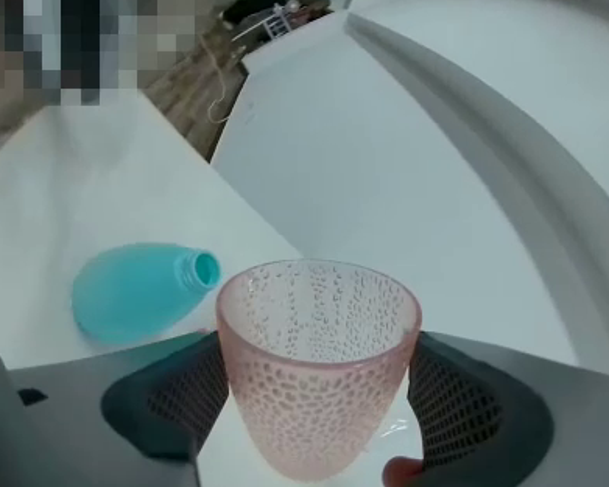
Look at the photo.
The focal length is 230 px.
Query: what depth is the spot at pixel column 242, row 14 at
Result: 85.0 in
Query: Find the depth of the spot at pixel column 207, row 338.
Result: 3.3 in
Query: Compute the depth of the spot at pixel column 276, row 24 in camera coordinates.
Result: 86.2 in
